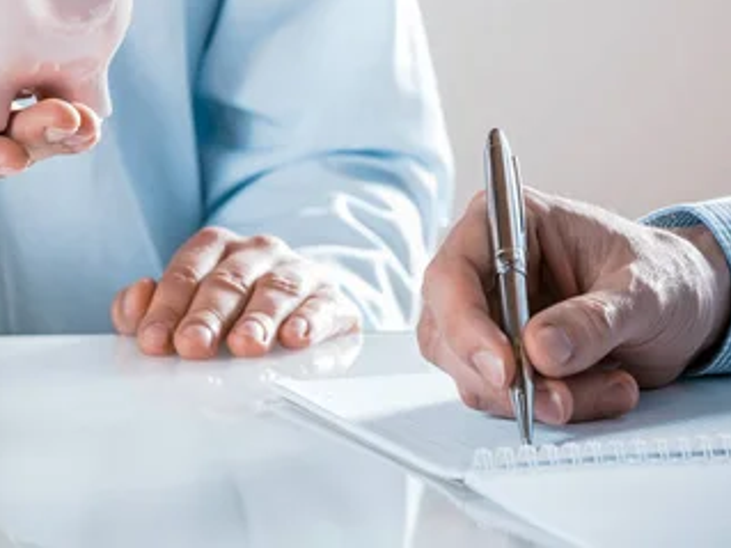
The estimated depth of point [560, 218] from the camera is 117 cm.
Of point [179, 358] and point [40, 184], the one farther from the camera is point [40, 184].
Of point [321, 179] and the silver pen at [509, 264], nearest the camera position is the silver pen at [509, 264].
